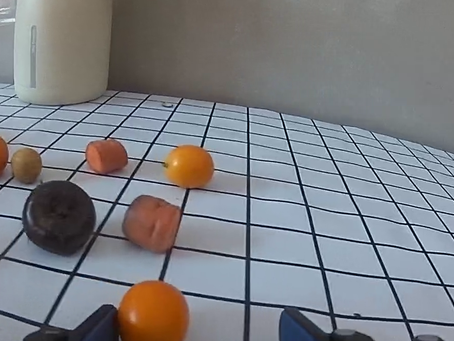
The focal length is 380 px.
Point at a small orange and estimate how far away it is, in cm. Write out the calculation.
Position in the image: (154, 312)
Opposite edges: (118, 320), (188, 320)
Apparent span = 188 - 118 = 70 px
Real span: about 2.5 cm
Distance from the camera = focal length * real span / apparent span = 380 * 2.5 / 70 = 13.6 cm
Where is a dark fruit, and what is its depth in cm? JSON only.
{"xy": [60, 212], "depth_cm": 20.2}
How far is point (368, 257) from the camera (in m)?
0.244
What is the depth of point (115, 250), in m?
0.219
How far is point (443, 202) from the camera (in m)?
0.344
